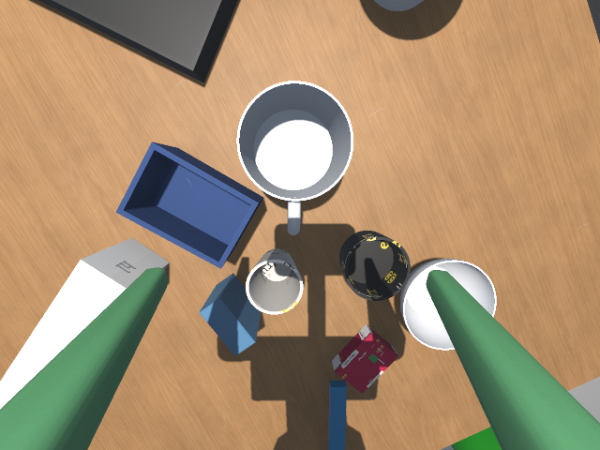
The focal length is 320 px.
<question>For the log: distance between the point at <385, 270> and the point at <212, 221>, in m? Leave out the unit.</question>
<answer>0.177</answer>
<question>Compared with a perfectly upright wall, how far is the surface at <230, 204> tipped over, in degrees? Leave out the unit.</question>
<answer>90</answer>
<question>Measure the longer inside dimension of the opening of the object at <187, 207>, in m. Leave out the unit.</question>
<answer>0.083</answer>
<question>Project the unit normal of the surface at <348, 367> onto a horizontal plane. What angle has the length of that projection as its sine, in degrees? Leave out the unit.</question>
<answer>1</answer>
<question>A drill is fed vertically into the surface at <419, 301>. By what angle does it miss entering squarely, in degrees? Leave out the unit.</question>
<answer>0</answer>
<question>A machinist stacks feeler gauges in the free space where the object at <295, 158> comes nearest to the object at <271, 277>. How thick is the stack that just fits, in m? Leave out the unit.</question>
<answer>0.020</answer>
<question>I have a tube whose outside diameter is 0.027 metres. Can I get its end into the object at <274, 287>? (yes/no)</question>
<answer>Yes</answer>
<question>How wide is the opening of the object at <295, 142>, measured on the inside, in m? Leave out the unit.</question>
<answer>0.078</answer>
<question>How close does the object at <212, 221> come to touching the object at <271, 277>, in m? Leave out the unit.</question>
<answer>0.022</answer>
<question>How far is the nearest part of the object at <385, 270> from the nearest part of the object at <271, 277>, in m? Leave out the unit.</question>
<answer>0.040</answer>
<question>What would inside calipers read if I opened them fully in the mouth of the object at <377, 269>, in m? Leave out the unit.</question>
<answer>0.054</answer>
